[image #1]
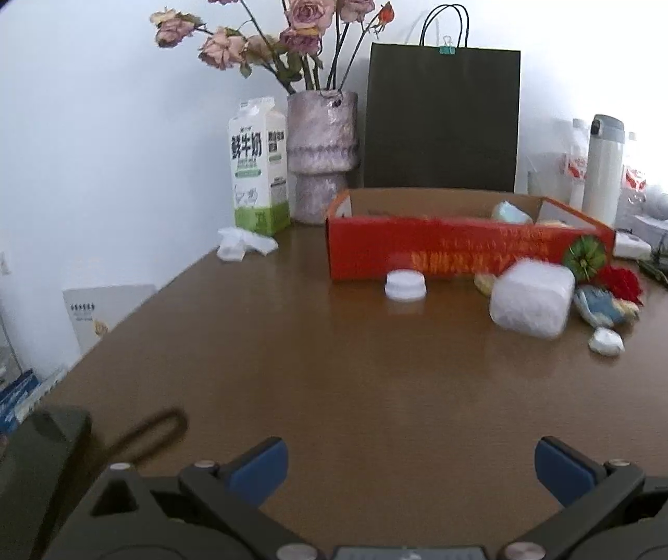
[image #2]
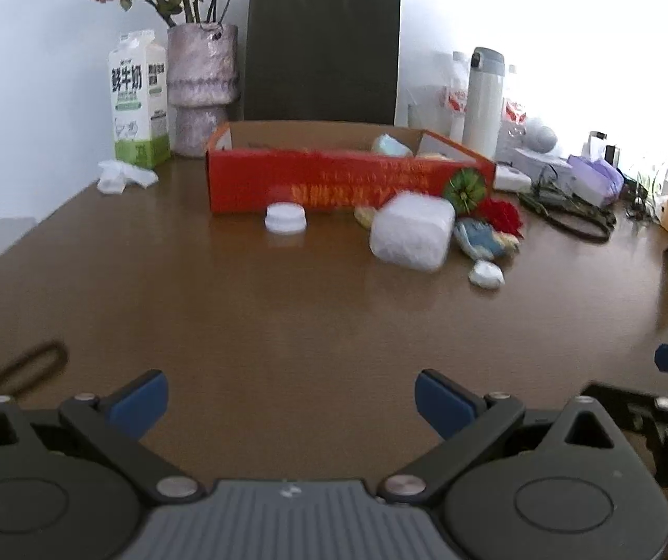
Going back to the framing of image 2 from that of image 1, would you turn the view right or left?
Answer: right
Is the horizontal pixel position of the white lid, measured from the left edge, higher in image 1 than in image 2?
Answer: yes
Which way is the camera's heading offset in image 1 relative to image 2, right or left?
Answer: left
